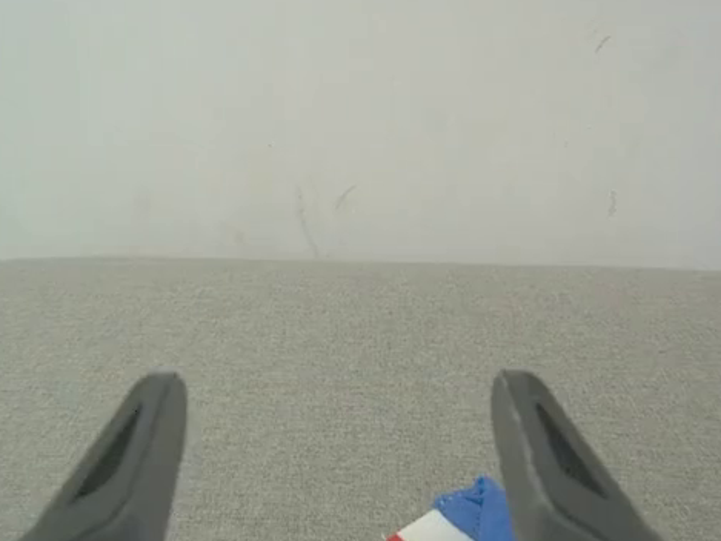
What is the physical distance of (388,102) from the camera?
0.623 metres

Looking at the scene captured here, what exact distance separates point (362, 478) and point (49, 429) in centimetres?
14.6

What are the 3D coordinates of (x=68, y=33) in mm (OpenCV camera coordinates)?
(-236, -191, 614)

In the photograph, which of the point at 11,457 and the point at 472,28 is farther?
the point at 472,28

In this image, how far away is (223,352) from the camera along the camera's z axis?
39.6 cm

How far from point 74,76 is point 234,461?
43.8 cm

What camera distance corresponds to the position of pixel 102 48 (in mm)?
618

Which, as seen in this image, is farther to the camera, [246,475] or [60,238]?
[60,238]

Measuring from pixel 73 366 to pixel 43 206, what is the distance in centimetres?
35.0

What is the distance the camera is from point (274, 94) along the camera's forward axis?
626 millimetres

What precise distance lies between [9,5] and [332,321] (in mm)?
399

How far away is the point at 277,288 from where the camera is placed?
473mm

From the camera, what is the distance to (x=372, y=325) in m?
0.421

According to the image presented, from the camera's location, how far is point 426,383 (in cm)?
36.1

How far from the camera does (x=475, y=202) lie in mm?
658

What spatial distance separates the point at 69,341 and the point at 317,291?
5.66 inches

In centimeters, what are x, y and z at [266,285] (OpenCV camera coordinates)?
(-6.0, 0.9, 47.8)

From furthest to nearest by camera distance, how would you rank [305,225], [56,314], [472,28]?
[305,225] > [472,28] > [56,314]

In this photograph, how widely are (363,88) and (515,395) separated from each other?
0.547 m

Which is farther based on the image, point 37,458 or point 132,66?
point 132,66

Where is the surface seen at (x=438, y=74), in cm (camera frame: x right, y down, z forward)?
(6.1, -15.5, 60.8)

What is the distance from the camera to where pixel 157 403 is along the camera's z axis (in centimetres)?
9.4

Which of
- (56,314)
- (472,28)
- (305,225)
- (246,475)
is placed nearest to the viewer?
(246,475)
